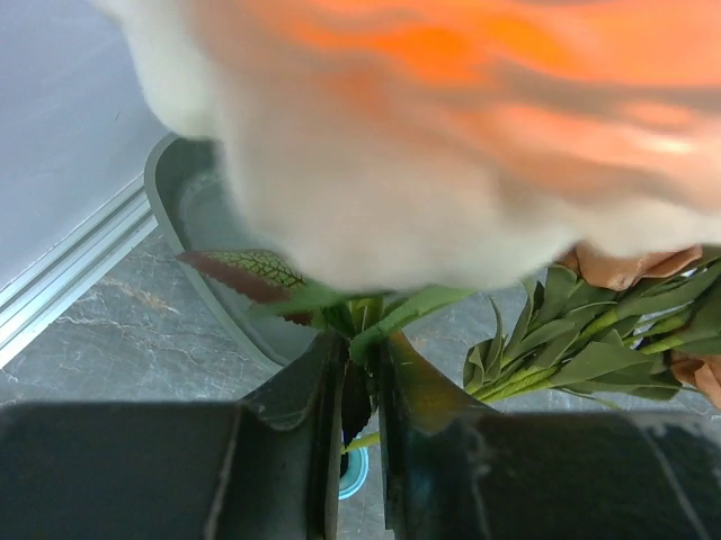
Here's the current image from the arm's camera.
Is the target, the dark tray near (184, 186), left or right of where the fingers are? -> Left
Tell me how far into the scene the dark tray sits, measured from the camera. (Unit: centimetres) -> 41.0 centimetres
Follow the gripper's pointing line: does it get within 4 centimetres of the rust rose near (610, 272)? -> No
